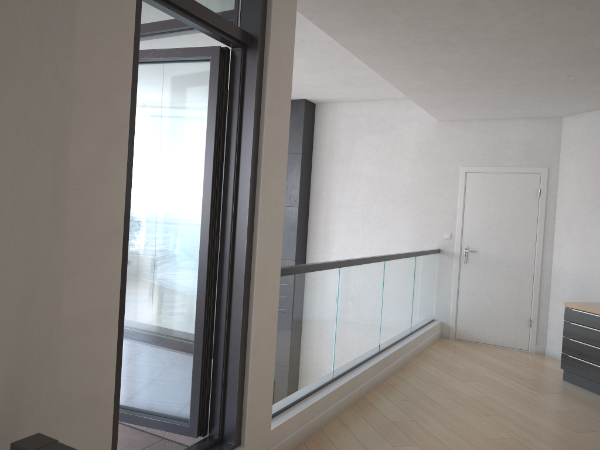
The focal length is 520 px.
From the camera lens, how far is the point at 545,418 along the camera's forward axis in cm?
391

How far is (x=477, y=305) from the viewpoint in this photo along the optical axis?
6.27 m

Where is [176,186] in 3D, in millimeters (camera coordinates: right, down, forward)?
(-654, -203, 2754)

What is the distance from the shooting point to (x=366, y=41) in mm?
3755

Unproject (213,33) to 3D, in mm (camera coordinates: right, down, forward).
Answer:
(-411, -911, 2474)

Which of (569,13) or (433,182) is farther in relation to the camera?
(433,182)

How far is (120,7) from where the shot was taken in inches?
71.2

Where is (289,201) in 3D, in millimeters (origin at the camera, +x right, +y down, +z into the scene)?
(-141, -327, 7167)

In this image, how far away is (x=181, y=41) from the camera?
3.02 metres

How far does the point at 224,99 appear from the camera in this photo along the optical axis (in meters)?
2.68

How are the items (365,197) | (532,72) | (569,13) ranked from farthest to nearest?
(365,197), (532,72), (569,13)

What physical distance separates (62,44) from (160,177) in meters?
1.38

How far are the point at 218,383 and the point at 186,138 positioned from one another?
50.8 inches

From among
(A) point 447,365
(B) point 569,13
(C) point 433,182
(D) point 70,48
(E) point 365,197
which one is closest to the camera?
(D) point 70,48

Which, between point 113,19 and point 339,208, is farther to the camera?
point 339,208

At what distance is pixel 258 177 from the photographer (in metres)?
2.68

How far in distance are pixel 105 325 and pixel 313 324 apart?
73.8 inches

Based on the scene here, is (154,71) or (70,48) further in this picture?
(154,71)

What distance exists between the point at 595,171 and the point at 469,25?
2949 millimetres

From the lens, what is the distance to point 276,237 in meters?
2.84

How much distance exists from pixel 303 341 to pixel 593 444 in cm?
207

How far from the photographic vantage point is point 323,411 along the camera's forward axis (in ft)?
11.6

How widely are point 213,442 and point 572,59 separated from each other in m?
3.62
